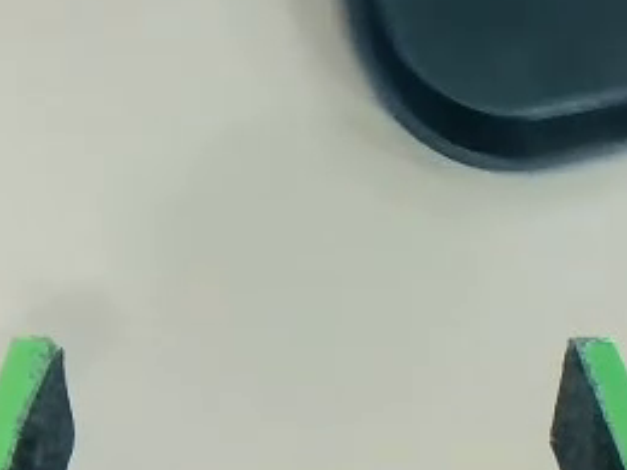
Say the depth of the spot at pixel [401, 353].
Roughly 298 mm

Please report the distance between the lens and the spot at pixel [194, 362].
Roughly 284 mm

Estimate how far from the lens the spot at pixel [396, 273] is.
Roughly 284 mm

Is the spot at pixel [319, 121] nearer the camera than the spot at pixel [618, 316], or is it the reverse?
The spot at pixel [319, 121]

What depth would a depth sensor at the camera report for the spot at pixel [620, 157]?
Roughly 280 mm

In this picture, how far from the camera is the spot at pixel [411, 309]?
Roughly 291 mm

